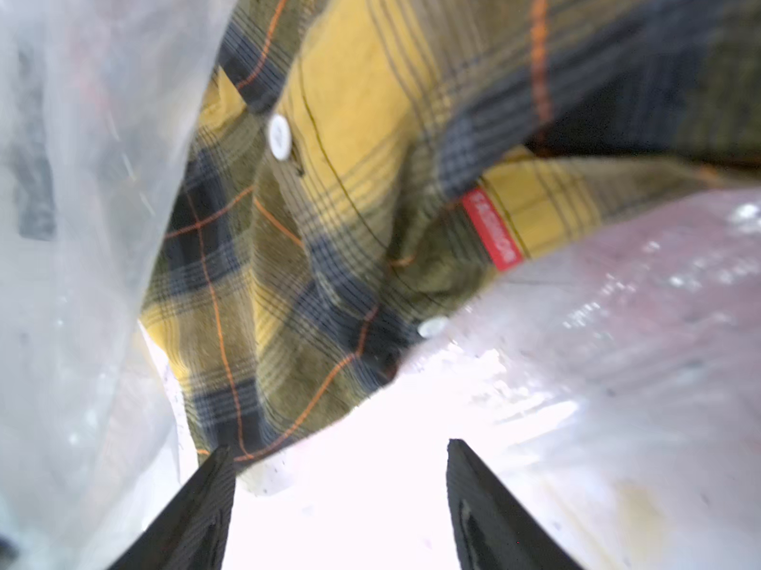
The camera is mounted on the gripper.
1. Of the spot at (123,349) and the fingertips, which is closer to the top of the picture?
the spot at (123,349)
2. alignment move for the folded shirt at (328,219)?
left 3 mm / up 59 mm
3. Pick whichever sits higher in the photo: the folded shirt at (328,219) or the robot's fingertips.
the folded shirt at (328,219)
